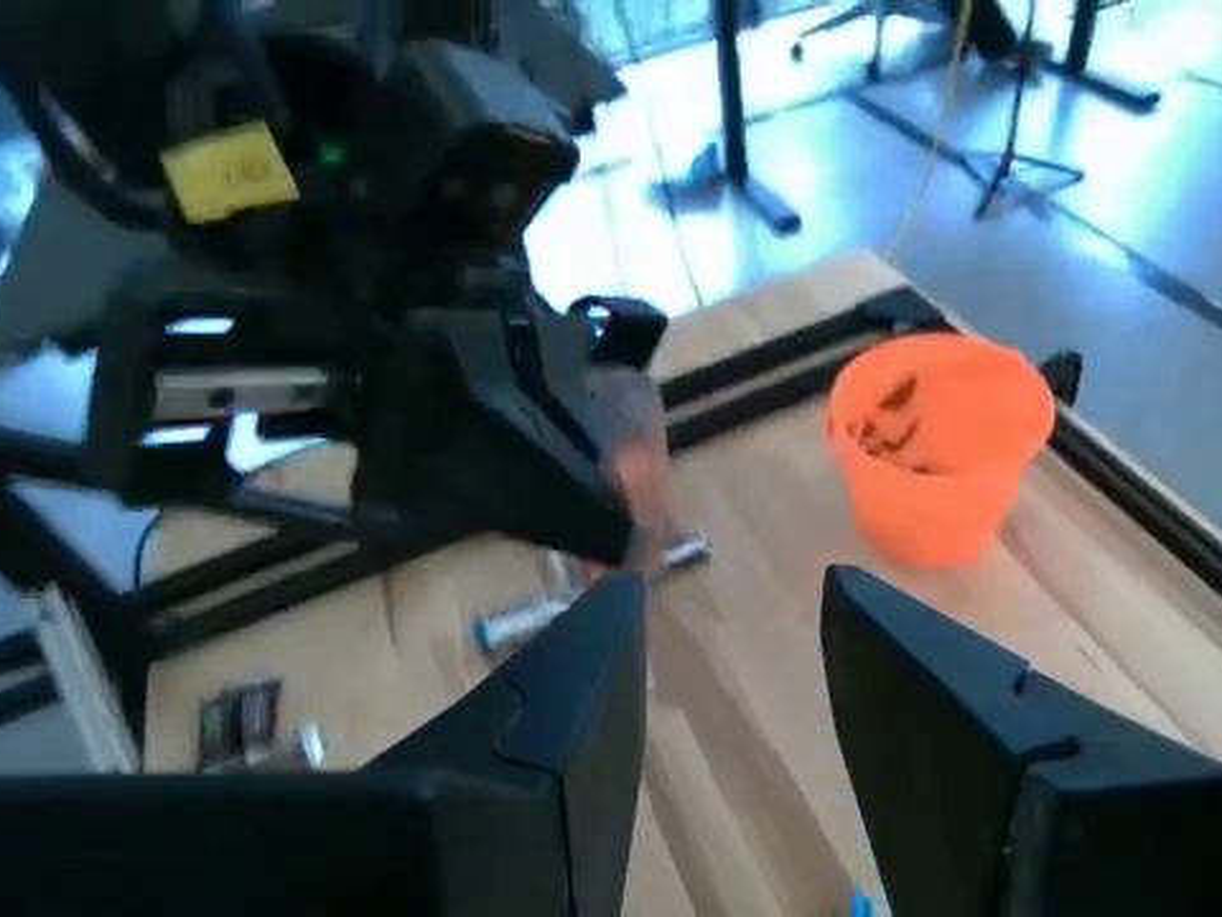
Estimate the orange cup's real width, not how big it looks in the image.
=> It measures about 0.140 metres.
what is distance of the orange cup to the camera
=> 0.640 metres from the camera.
